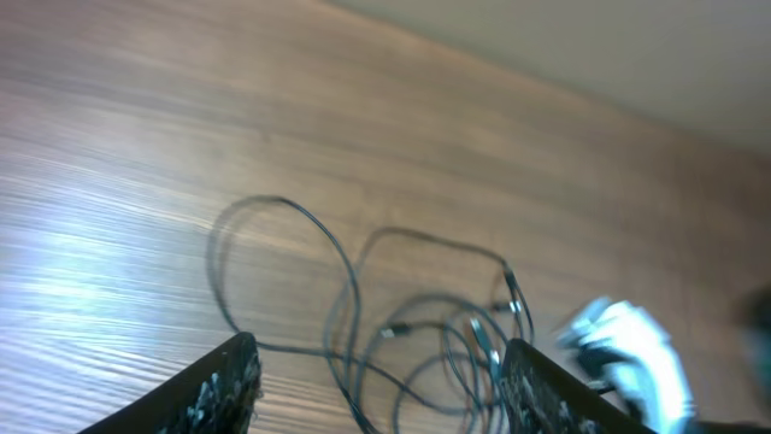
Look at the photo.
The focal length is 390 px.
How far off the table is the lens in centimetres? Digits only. 40.3
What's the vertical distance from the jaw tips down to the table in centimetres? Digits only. 30.6
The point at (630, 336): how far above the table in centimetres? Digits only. 22.3
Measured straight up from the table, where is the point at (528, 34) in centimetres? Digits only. 5.9
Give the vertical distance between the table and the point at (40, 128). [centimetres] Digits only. 0.0
